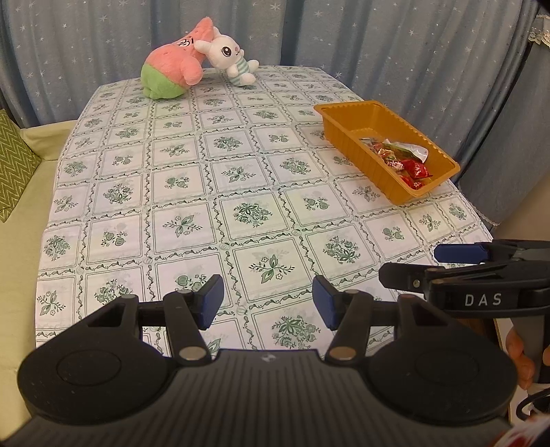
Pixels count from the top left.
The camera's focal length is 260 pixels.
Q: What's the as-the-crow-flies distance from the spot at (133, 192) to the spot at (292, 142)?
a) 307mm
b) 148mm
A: a
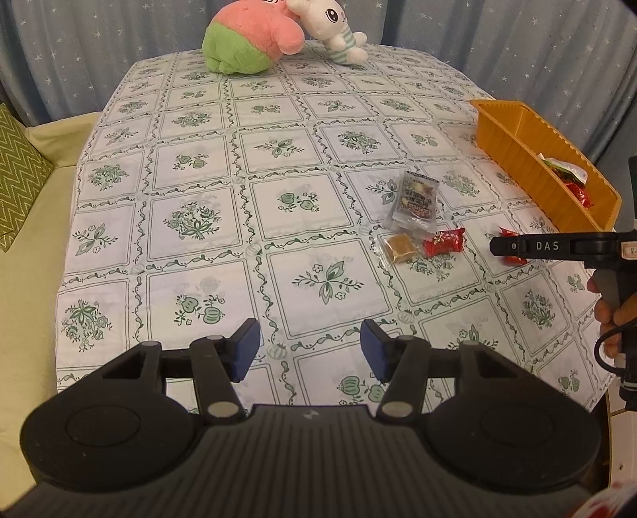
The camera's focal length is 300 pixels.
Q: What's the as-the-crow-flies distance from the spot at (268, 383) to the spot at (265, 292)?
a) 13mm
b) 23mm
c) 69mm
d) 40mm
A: c
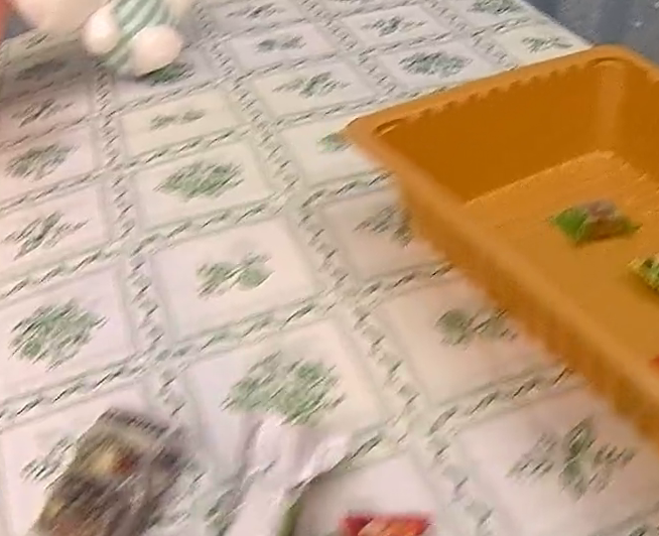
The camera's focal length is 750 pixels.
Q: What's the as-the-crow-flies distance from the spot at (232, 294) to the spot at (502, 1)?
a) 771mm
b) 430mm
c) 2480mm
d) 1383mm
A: b
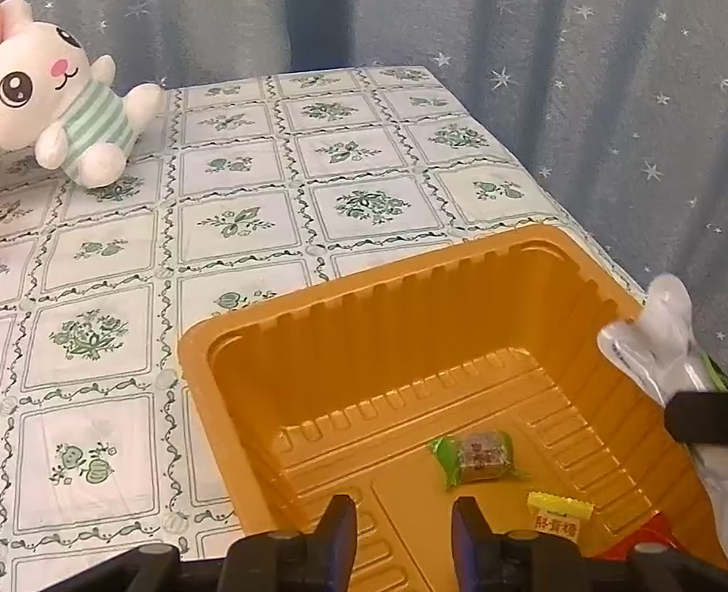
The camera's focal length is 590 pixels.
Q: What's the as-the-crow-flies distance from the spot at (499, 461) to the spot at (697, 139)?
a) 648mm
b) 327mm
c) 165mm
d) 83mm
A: a
